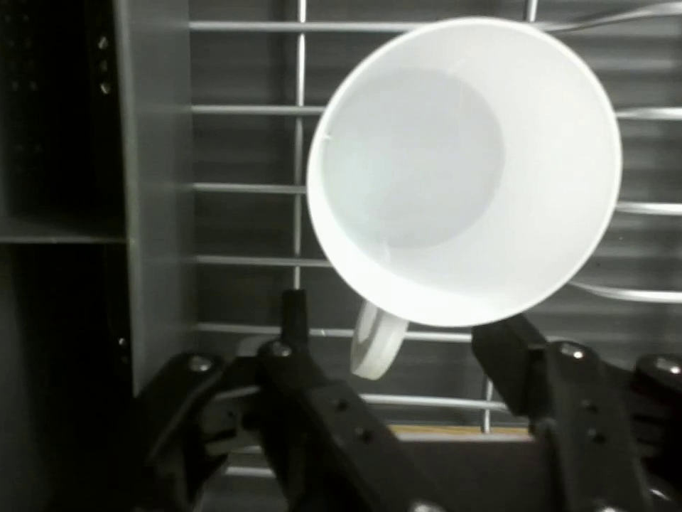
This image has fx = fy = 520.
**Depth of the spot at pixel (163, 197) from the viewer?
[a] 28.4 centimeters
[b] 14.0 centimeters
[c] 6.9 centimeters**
[b] 14.0 centimeters

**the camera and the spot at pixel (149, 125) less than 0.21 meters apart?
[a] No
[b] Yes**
[b] Yes

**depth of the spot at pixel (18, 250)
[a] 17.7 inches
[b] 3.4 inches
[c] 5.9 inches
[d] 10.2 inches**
[c] 5.9 inches

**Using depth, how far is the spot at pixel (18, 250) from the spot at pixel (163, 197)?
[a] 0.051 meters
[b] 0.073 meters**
[a] 0.051 meters

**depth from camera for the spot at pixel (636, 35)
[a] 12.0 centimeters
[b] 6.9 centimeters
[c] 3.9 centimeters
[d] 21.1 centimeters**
[d] 21.1 centimeters

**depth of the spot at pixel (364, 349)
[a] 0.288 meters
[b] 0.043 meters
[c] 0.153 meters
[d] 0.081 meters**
[c] 0.153 meters

